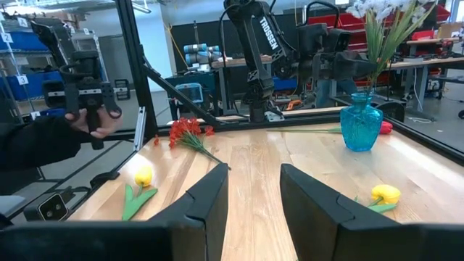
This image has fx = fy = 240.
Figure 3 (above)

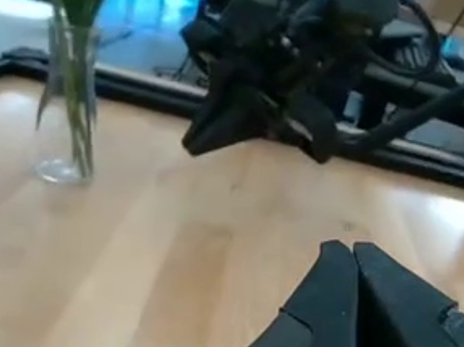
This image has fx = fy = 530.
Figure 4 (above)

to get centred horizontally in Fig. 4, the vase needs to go right.
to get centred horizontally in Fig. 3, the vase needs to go left.
